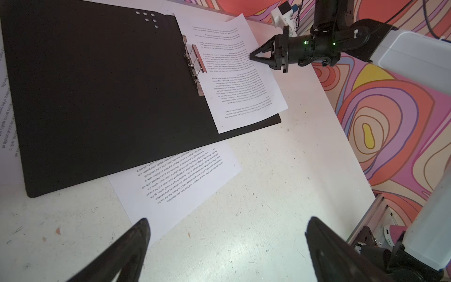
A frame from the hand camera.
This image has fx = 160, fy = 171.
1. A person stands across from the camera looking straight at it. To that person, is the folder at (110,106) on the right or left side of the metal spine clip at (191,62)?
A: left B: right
B
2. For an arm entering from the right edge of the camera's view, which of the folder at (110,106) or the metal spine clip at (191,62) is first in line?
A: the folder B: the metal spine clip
B
